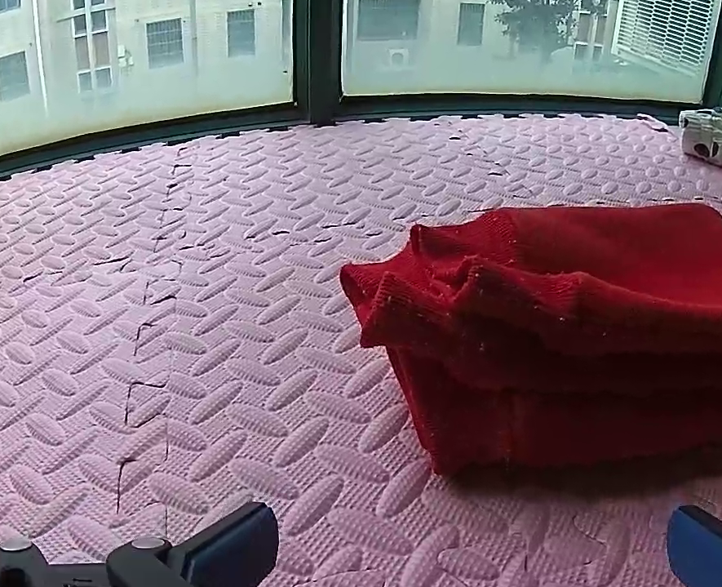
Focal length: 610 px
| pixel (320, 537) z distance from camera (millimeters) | 214 |
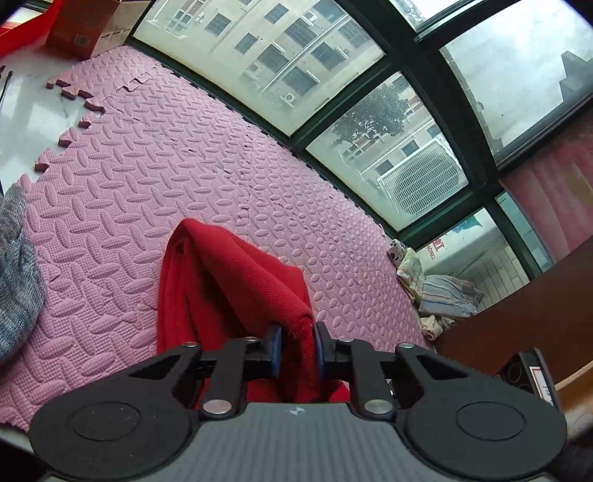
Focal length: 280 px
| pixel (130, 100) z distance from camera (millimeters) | 344 |
